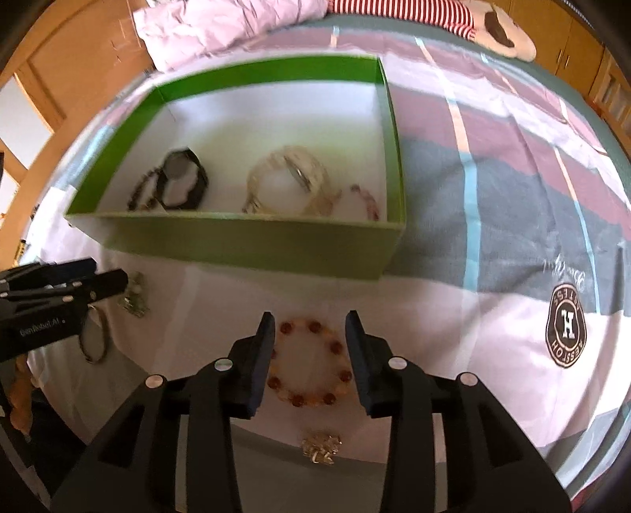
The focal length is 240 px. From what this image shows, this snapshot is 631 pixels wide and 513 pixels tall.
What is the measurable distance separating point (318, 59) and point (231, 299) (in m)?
0.240

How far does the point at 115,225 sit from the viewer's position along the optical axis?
0.131 metres

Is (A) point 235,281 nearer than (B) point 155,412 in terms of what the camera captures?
No

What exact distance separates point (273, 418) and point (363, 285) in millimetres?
108

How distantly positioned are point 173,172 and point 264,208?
126 millimetres

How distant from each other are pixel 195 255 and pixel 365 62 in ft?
0.782

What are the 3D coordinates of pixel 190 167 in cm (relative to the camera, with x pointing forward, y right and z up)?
(22.5, -13.1, 9.6)

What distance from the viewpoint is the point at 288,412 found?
0.436ft

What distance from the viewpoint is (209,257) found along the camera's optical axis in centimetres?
16.4

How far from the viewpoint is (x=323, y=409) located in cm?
13.2

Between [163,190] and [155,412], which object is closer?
[155,412]

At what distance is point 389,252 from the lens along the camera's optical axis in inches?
4.73

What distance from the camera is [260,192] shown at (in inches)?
7.92

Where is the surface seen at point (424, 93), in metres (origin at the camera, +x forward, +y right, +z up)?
(0.253, 0.155, 0.226)

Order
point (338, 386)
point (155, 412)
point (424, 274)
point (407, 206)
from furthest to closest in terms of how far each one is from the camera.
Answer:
point (407, 206)
point (424, 274)
point (338, 386)
point (155, 412)

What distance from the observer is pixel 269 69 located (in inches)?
7.88

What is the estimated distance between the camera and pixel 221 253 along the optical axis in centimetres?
15.3
